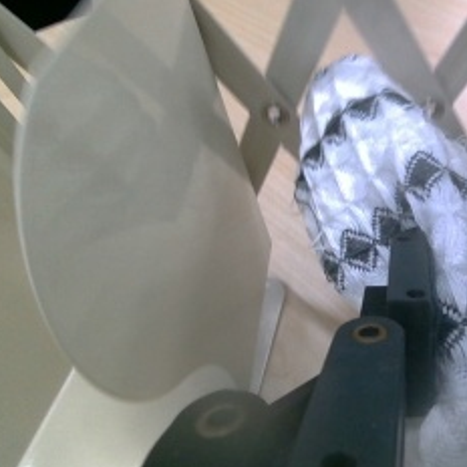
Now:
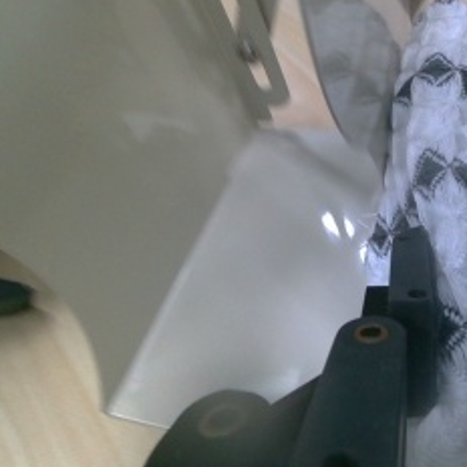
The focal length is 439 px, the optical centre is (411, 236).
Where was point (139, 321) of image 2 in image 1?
out of view
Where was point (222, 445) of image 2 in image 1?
on the gripper
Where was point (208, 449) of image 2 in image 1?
on the gripper
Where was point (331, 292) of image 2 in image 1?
hidden
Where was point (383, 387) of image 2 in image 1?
on the gripper
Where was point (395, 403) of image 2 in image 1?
on the gripper
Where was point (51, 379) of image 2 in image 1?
out of view
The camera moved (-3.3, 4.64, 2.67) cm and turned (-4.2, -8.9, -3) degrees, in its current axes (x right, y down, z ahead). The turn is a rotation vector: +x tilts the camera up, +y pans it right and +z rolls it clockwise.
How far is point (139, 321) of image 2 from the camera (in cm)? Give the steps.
Same point in image 1: out of view, so can't triangulate
Estimated depth ≈ 15.5 cm
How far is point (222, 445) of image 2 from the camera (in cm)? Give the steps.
Same point in image 1: it moves with the camera, so can't triangulate
Estimated depth ≈ 5.2 cm
